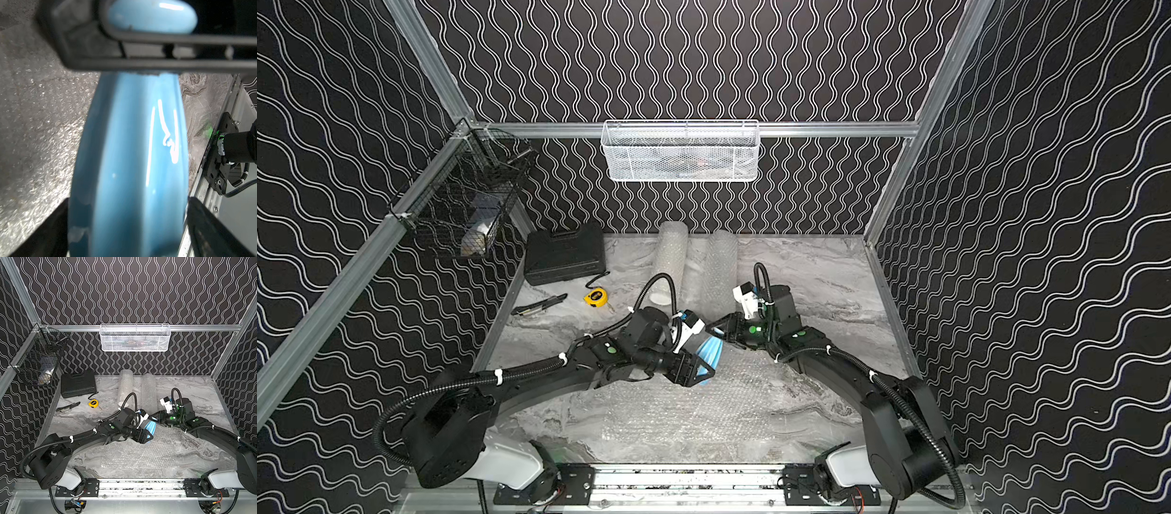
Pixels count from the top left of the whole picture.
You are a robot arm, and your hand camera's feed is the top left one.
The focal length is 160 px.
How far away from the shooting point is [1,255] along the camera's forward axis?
0.476ft

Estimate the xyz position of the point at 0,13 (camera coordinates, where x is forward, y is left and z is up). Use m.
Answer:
(0.170, 0.139, 0.117)

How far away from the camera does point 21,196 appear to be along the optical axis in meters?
0.158

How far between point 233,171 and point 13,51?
18.63 inches

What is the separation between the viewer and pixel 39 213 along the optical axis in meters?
0.164

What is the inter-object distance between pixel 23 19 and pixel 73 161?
166 mm

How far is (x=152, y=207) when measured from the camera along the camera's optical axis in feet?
0.229

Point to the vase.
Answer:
[130,156]

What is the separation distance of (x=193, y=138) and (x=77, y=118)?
23.9cm

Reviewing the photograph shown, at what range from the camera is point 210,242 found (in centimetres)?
7.3

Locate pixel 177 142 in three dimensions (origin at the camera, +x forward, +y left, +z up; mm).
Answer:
(71, -23, -6)

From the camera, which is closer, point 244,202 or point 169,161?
point 169,161

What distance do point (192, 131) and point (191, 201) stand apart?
0.831ft

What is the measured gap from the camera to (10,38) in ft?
0.564

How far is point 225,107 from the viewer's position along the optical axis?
16.73 inches

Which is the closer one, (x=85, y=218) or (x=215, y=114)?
(x=85, y=218)

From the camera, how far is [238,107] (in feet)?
1.541
